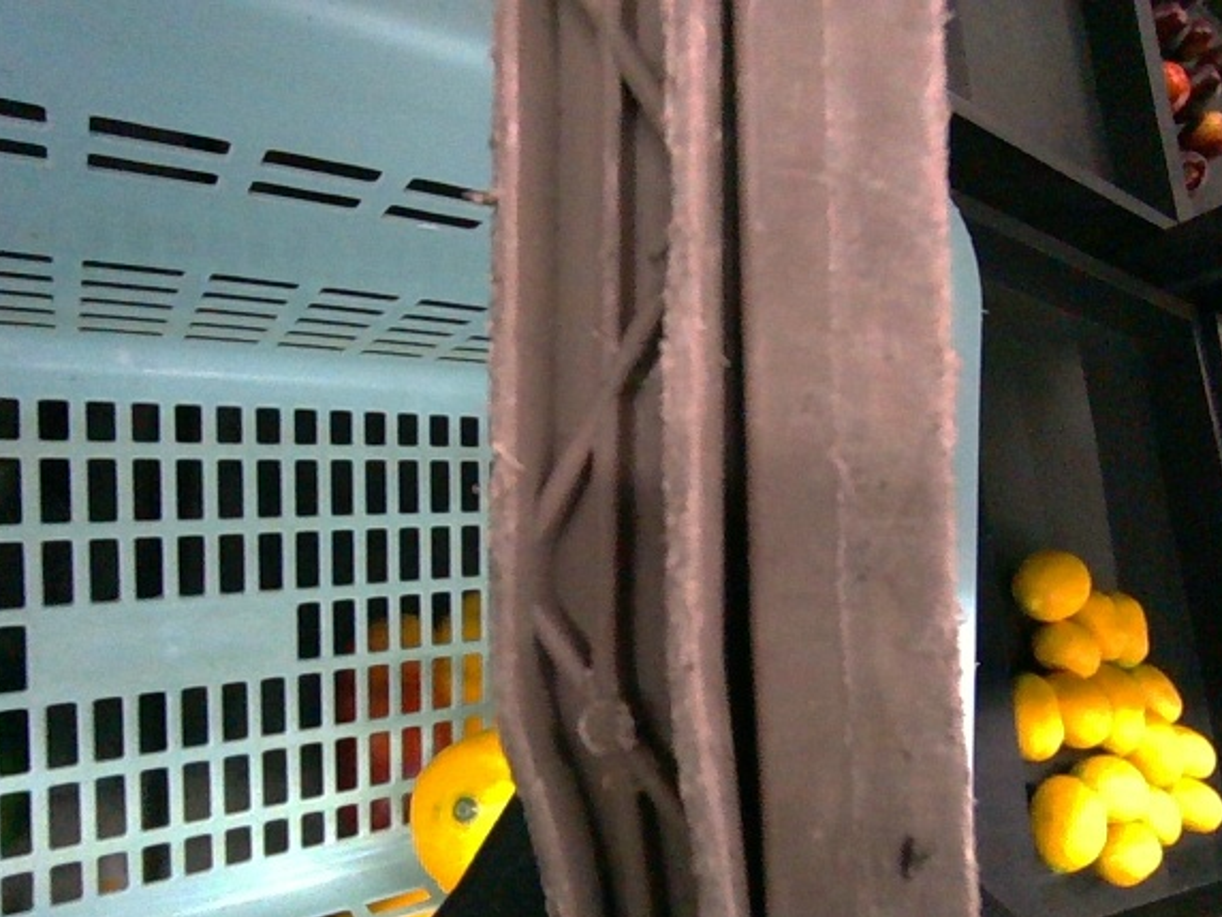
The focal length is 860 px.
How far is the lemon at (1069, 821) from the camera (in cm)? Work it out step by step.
True size ≈ 8.2 cm
Edges: (1069, 776), (1069, 871)
Size in the image = 871 − 776 = 95 px
Depth = focal length × true size / size in the image = 860 × 8.2 / 95 = 74.2 cm
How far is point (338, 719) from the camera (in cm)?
32.3
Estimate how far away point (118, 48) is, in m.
0.124
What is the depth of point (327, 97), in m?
0.140
